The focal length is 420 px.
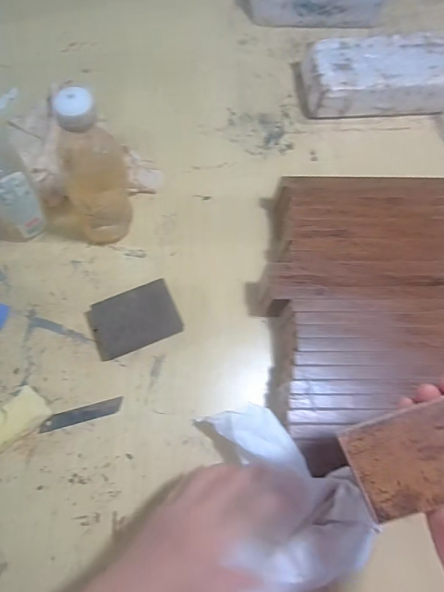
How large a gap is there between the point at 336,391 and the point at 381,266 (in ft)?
0.534

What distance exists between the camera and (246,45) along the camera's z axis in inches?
28.11

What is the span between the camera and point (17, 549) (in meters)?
0.412

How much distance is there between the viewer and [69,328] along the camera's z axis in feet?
1.665

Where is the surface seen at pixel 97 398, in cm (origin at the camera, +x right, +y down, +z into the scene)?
(-15.6, 12.6, 48.3)

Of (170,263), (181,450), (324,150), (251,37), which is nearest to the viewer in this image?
(181,450)

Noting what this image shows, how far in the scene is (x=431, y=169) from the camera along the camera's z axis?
0.653 m

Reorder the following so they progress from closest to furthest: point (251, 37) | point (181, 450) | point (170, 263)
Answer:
point (181, 450), point (170, 263), point (251, 37)

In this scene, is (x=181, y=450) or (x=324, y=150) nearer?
(x=181, y=450)

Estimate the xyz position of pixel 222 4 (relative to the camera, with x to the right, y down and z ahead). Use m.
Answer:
(-0.010, -0.506, 0.749)

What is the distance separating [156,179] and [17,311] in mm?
267

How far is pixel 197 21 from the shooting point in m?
0.730

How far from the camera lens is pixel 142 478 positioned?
0.455 meters

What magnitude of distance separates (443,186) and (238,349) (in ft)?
1.103

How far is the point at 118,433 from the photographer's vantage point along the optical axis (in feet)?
1.535

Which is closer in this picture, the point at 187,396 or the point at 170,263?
the point at 187,396

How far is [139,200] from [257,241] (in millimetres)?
177

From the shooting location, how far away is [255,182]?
0.619m

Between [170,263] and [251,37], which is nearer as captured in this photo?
[170,263]

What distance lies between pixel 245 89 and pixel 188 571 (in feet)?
2.159

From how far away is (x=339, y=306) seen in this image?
498mm

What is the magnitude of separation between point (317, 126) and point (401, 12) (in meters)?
0.339

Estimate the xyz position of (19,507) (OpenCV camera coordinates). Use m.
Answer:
(-0.228, 0.235, 0.425)
